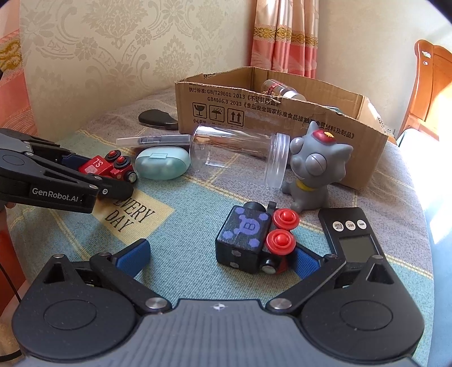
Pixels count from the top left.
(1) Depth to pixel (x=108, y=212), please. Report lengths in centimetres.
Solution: 18.1 cm
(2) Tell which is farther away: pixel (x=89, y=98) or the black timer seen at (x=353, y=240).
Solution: pixel (x=89, y=98)
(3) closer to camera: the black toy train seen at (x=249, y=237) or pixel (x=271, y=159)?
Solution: the black toy train seen at (x=249, y=237)
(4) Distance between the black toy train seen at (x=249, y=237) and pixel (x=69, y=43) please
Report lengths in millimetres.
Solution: 411 mm
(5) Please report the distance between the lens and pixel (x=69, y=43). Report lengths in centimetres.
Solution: 22.2 cm
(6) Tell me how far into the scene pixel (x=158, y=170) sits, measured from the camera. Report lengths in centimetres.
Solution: 20.6 cm
